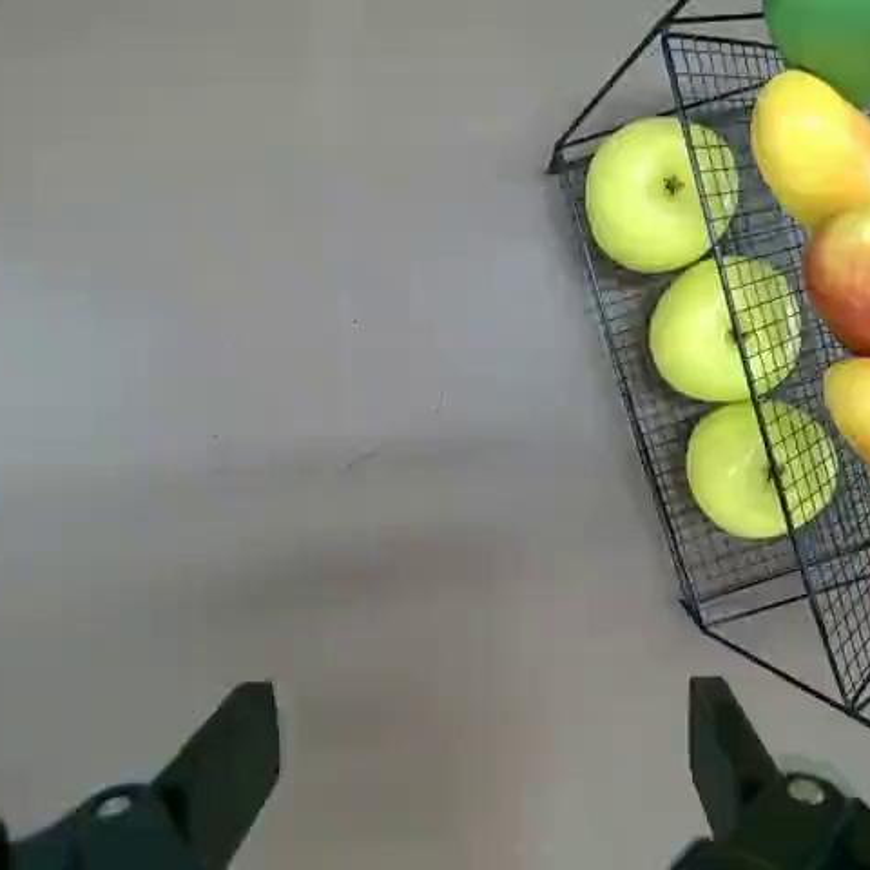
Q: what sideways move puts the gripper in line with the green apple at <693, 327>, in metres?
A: Estimate: 0.125 m to the right.
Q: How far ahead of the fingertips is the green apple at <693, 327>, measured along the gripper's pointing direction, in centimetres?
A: 36.1 cm ahead.
